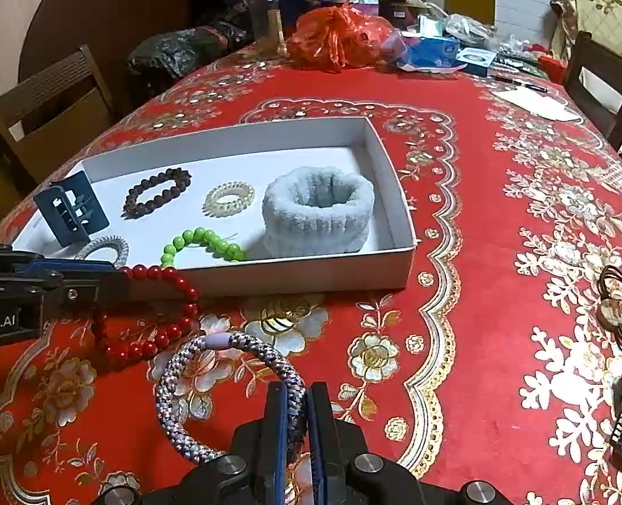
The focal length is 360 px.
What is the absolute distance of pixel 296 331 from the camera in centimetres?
20.6

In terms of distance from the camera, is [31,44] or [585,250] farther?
[31,44]

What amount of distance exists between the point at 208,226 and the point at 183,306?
80 mm

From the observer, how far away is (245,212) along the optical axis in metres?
0.293

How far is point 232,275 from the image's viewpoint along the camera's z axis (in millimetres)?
208

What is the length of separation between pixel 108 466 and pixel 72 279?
4.03 inches

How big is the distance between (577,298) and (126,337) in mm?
318

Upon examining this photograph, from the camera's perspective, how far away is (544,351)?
182 mm

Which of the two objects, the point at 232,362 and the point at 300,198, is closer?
the point at 232,362

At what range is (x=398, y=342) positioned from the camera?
19.6 centimetres

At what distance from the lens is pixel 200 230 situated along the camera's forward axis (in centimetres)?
26.7

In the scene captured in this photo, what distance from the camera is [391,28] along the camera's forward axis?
0.682 m

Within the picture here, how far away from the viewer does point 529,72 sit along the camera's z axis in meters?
0.724

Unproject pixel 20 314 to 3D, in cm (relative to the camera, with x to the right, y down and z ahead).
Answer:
(-10.1, 1.8, 9.4)

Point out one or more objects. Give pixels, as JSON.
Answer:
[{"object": "braided band", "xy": [191, 384]}]

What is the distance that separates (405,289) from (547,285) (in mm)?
111

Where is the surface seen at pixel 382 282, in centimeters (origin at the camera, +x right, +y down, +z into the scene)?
(4.4, 1.8, 21.8)

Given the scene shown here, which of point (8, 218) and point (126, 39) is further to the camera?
point (126, 39)
